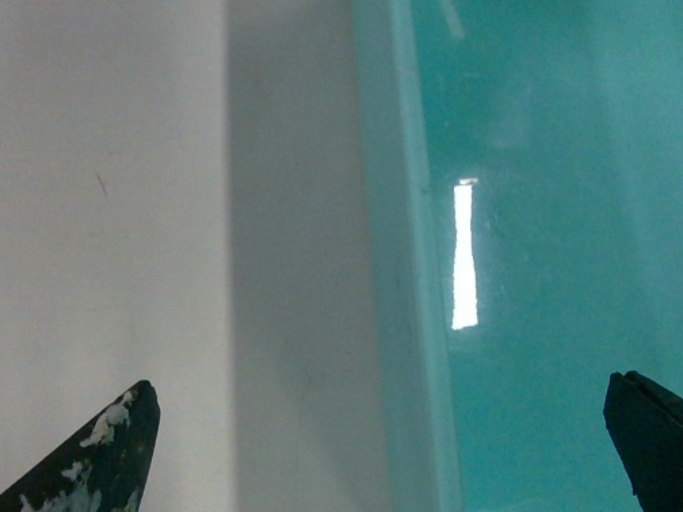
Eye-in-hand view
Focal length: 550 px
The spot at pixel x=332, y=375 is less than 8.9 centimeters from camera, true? no
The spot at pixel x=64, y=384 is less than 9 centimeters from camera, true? no
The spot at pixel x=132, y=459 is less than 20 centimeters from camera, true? yes
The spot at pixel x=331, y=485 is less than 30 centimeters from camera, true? yes
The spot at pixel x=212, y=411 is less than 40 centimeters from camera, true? yes
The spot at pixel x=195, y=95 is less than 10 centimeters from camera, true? no
